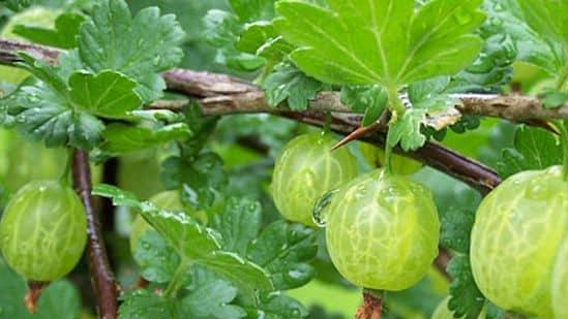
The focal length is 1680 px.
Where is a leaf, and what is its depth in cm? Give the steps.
Location: (193, 242)
Edges: (100, 184), (270, 289)
Apparent size = sqrt((270 - 100)**2 + (289 - 184)**2) = 200 px
Real size ~ 3.0 cm
Depth = focal length * real size / apparent size = 1680 * 3.0 / 200 = 25.2 cm
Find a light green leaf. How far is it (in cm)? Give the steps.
Location: (103, 93)
Edges: (68, 86), (141, 101)
Apparent size = sqrt((141 - 68)**2 + (101 - 86)**2) = 75 px
Real size ~ 1.1 cm
Depth = focal length * real size / apparent size = 1680 * 1.1 / 75 = 24.6 cm
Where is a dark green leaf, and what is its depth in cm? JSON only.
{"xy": [464, 291], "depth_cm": 27.0}
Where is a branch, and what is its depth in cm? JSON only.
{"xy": [97, 256], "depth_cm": 28.2}
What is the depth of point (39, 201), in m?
0.28
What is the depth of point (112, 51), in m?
0.28
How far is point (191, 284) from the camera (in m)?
0.28
